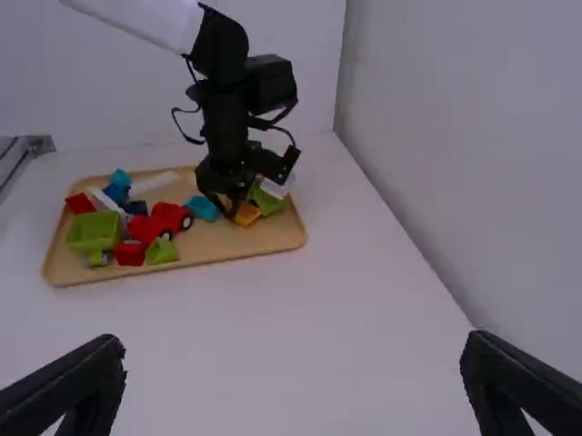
Operator: Camera-wise, the spot at (448, 141) or the spot at (135, 133), which is closer?
Robot: the spot at (448, 141)
Operator: The spot at (152, 77) farther than the spot at (70, 299) by? I need it in inches. Don't use digits.
Robot: ten inches
Operator: How far is the green box-like block at pixel (92, 232) from where the picture was taken? I need it in inches. Don't use digits.
Robot: twenty inches
